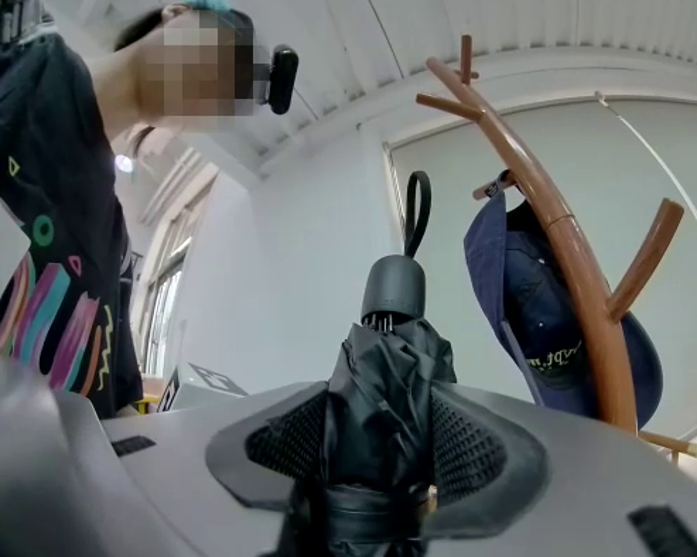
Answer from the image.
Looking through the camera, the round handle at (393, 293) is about 5 inches away.
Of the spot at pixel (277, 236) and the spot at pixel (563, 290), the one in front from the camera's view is the spot at pixel (563, 290).
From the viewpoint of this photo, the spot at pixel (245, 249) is 62 inches away.
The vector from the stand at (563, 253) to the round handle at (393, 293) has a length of 7 inches.
